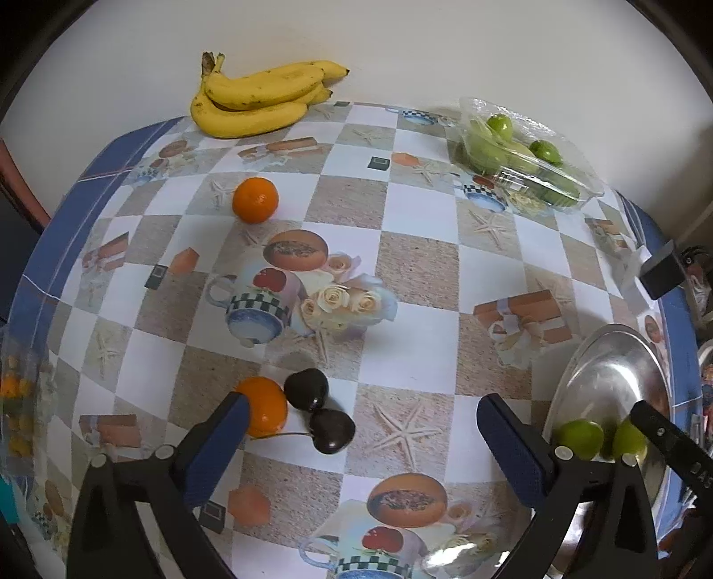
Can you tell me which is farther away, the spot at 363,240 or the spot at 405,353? Probably the spot at 363,240.
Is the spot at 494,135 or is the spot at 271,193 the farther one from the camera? It's the spot at 494,135.
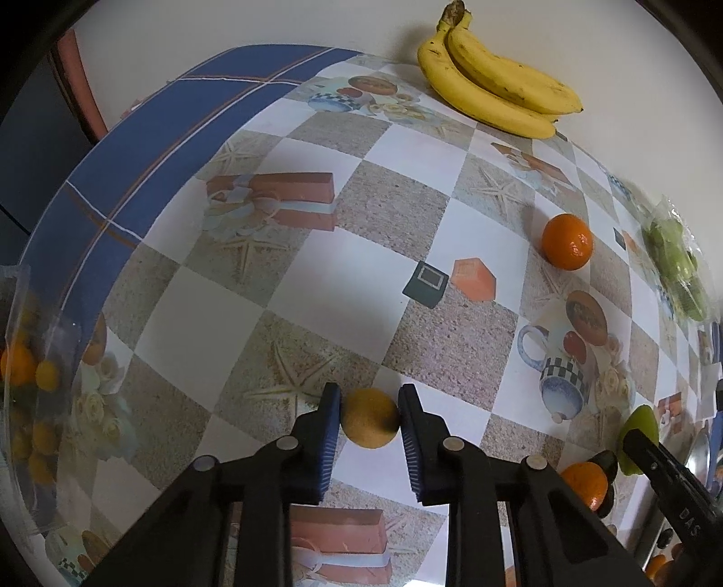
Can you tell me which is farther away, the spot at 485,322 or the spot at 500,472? Probably the spot at 485,322.
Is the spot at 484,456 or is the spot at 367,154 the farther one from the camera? It's the spot at 367,154.
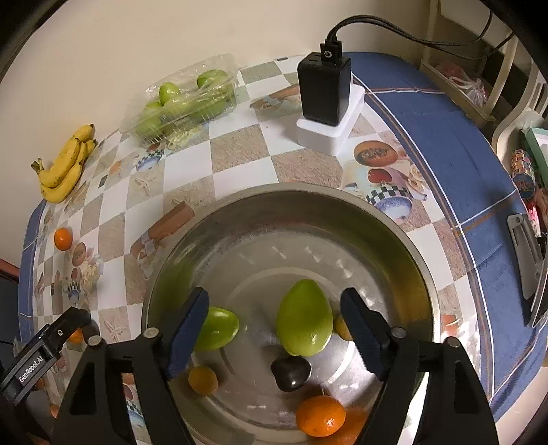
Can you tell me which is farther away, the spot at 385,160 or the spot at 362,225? Probably the spot at 385,160.
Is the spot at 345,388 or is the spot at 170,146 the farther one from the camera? It's the spot at 170,146.
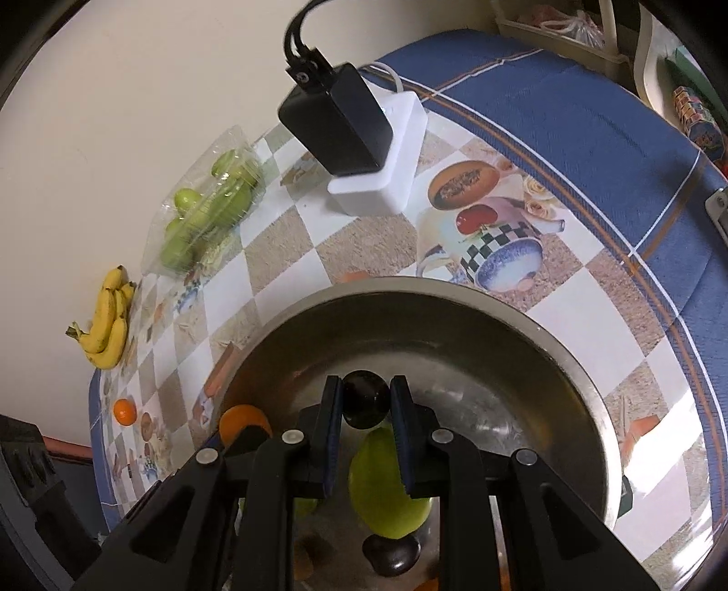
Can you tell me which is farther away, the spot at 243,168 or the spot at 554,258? Probably the spot at 243,168.
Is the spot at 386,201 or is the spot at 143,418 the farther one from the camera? It's the spot at 143,418.
